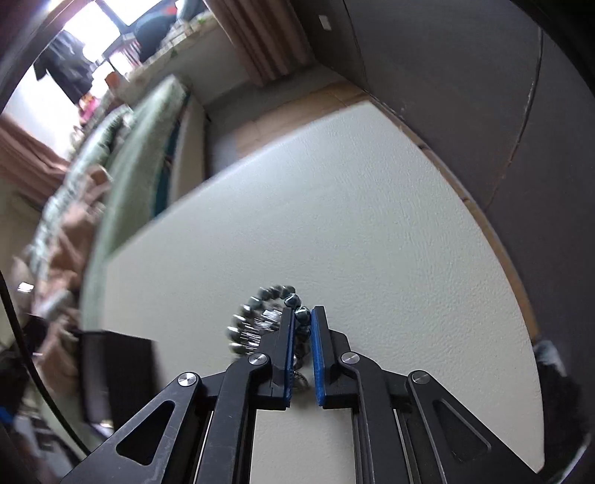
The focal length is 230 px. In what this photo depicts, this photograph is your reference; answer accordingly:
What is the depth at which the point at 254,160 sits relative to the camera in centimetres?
22.1

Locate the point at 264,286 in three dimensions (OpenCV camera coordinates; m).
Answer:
(-0.027, 0.022, 0.164)

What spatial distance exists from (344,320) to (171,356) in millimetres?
160

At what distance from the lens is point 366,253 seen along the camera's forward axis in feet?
0.468

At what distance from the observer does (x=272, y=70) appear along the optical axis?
41.74 inches

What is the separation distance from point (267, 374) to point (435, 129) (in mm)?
754

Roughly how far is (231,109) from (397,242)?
5.015ft

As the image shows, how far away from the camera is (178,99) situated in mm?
826

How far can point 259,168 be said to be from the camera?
21.2cm

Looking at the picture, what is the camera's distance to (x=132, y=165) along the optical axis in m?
0.455

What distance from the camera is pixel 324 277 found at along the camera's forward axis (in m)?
0.149

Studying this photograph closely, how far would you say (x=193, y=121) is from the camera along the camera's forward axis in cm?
93.7

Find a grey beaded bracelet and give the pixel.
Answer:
(260, 305)

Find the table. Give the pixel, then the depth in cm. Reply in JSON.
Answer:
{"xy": [372, 223], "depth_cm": 14.8}

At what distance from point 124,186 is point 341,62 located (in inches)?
44.13

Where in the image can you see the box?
(111, 369)

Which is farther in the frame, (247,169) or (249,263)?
(247,169)

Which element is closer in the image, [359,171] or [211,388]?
[211,388]

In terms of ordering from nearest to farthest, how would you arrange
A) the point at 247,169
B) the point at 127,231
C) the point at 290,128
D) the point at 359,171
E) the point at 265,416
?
the point at 265,416, the point at 359,171, the point at 247,169, the point at 127,231, the point at 290,128

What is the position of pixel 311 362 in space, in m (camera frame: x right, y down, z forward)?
(0.007, 0.065, 0.131)
